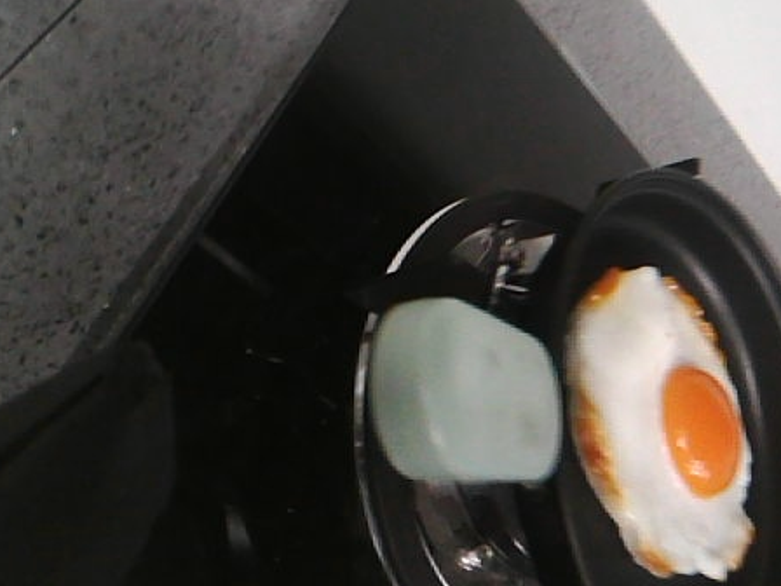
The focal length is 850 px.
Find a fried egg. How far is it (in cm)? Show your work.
Position in the image: (659, 438)
Edges: (619, 269), (692, 572)
Size in the image = √((692 − 619)² + (572 − 269)²) = 312 px
Real size ≈ 9.6 cm
Depth = focal length × real size ÷ size in the image = 850 × 9.6 ÷ 312 = 26.2 cm
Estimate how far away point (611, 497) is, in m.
0.24
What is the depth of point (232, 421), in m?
0.24
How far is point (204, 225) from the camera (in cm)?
24.9
